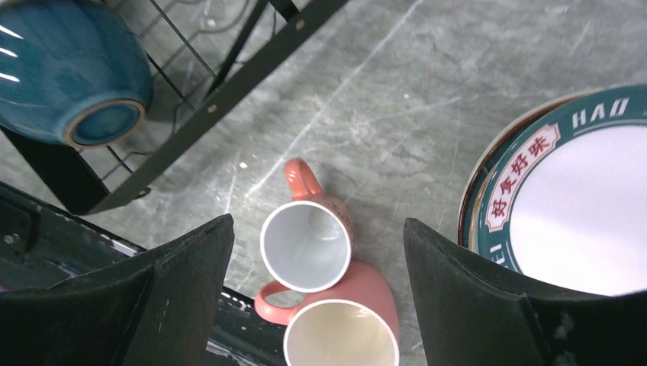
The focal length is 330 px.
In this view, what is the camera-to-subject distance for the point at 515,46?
277 mm

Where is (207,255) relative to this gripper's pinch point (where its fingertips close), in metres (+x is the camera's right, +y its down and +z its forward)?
(-0.038, 0.008, -0.031)

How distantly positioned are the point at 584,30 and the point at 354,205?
0.24 m

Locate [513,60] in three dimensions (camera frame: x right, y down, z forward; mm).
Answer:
(156, -102, 278)

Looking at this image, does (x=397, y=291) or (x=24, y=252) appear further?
(x=24, y=252)

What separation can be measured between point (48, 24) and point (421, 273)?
0.29m

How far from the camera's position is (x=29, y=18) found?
0.721ft

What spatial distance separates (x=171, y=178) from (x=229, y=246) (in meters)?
0.25

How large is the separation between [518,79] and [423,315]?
24.8 centimetres

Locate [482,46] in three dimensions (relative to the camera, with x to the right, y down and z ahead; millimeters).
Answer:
(131, -115, 281)

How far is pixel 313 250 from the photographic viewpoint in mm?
299

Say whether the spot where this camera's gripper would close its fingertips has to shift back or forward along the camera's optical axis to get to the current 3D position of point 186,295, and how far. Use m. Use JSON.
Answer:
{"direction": "back", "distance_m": 0.049}

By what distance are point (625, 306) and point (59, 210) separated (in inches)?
19.56

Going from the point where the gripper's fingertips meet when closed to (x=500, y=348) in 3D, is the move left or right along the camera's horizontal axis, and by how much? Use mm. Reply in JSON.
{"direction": "right", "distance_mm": 39}

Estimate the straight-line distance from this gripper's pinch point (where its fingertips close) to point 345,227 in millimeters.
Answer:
90

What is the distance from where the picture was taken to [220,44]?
1.061 feet

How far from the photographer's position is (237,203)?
0.34 metres

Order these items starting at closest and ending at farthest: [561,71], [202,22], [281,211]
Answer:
1. [281,211]
2. [561,71]
3. [202,22]

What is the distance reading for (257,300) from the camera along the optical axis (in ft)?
0.85

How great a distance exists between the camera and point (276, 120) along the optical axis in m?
0.32

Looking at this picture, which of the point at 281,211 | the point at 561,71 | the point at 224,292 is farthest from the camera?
the point at 224,292

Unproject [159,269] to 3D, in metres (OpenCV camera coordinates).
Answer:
(-0.044, 0.023, 0.086)

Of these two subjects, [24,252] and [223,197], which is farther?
[24,252]

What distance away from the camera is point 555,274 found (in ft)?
0.83

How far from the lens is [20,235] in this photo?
1.289ft

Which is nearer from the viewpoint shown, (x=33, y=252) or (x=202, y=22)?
(x=202, y=22)

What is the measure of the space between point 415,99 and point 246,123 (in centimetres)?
16.4
